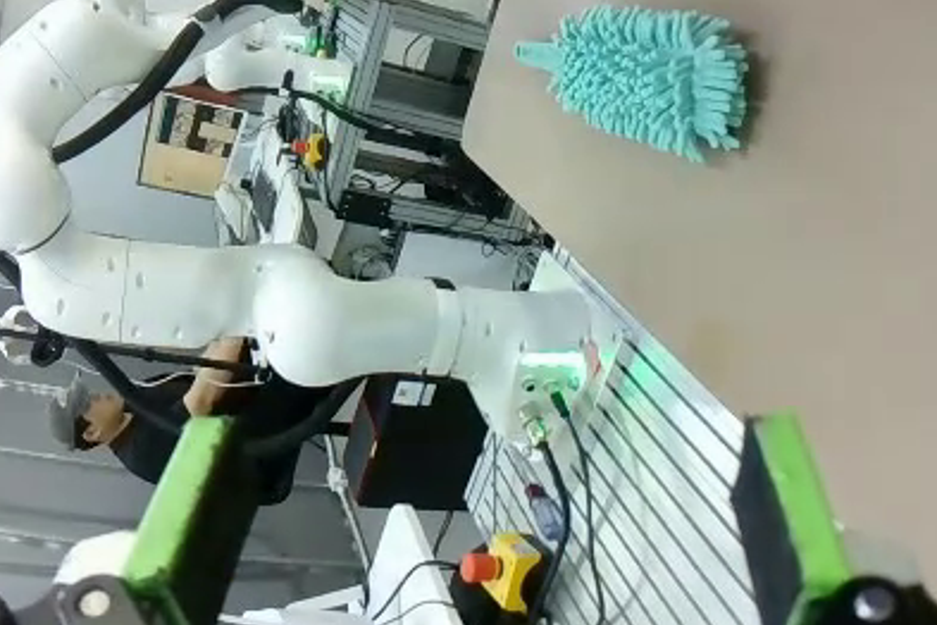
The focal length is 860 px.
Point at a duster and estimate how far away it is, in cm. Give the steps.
Position in the image: (642, 84)
Opposite edges: (629, 138), (636, 7)
Size in pixels = sqrt((636 - 629)^2 + (138 - 7)^2) = 131 px
Physical size ≈ 10.7 cm
Distance = focal length * physical size / size in pixels = 860 * 10.7 / 131 = 70.2 cm
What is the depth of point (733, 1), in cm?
64.4
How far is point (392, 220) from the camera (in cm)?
242.3
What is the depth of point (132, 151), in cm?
328.8
